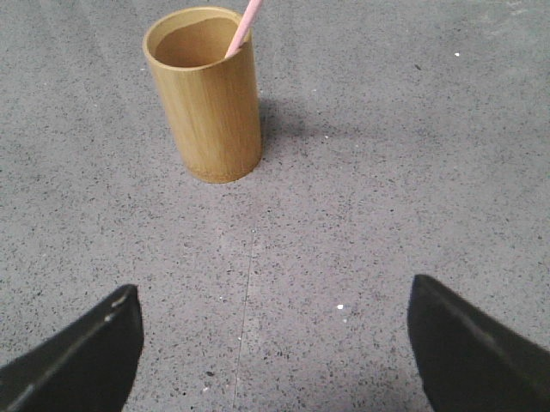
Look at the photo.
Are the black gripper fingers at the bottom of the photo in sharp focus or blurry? The black gripper fingers look blurry.
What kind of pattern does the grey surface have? The grey surface is covered in small, irregular speckles.
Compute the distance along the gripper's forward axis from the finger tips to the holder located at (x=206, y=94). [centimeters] Projected onto the approach axis, the distance from the fingertips to the holder located at (x=206, y=94) comes to 21.9 cm.
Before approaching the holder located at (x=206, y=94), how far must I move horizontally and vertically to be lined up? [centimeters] To center the holder located at (x=206, y=94) on the tool axis, the gripper moves 5.3 cm left and 3.1 cm up.
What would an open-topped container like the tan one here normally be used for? It is normally used for holding things, such as a drink or upright utensils.
